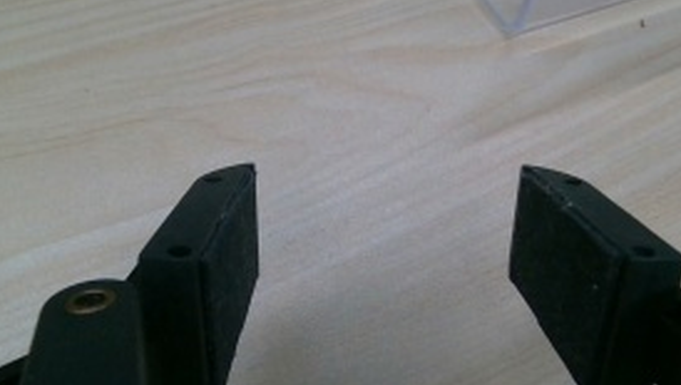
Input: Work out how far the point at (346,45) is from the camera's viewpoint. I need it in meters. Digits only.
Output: 0.181
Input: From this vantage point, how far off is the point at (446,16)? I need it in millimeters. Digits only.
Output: 190
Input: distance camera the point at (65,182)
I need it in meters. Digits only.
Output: 0.151
